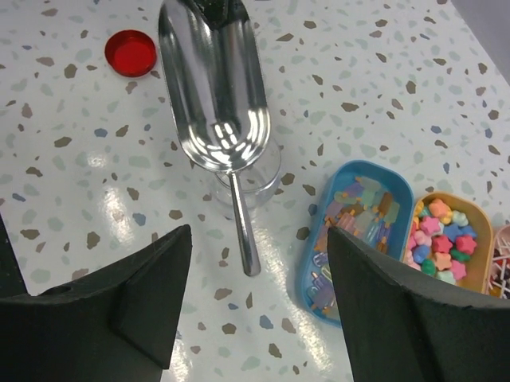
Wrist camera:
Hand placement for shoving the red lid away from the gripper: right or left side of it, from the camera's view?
right

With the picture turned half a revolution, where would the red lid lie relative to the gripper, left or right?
right

